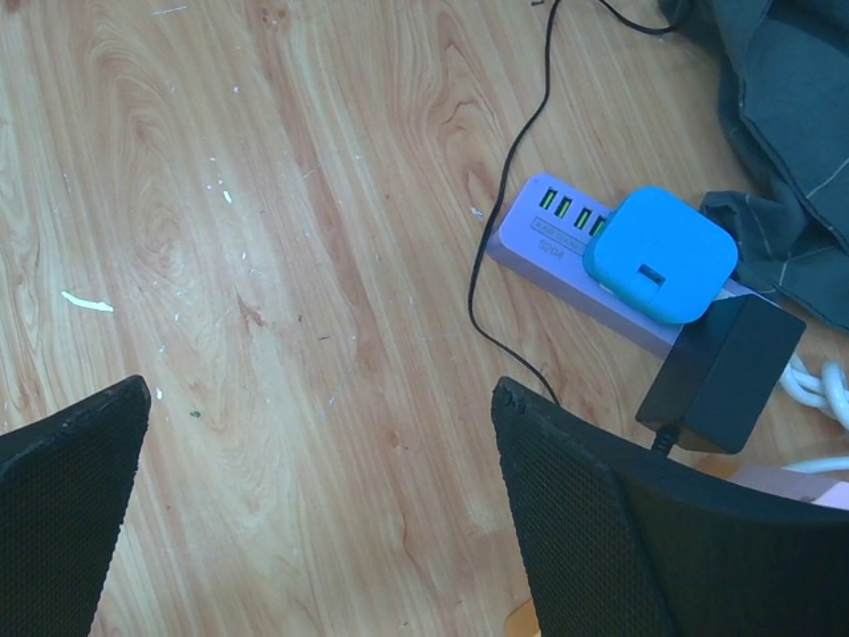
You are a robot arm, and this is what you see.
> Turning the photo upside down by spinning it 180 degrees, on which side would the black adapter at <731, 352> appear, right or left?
left
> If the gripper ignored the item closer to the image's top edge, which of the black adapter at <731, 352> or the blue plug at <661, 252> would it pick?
the black adapter
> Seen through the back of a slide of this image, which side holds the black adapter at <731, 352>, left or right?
left
